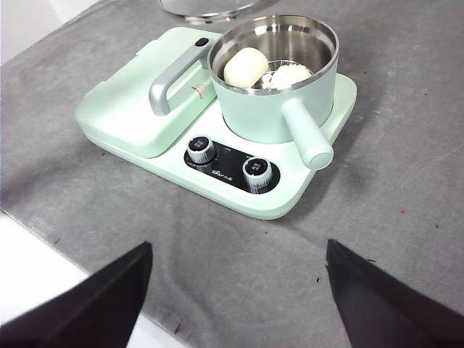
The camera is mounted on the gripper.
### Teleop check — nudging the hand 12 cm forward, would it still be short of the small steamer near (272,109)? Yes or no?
yes

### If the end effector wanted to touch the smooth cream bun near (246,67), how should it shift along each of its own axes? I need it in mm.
right by 10 mm, then up by 46 mm, then forward by 334 mm

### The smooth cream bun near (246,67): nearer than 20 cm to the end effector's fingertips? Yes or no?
no

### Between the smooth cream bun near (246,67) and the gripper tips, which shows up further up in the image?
the smooth cream bun near (246,67)

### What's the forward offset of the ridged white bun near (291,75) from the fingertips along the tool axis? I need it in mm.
308 mm

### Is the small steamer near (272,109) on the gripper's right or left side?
right

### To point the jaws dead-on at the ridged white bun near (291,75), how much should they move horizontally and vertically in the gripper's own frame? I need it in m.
right by 0.064 m, then up by 0.039 m

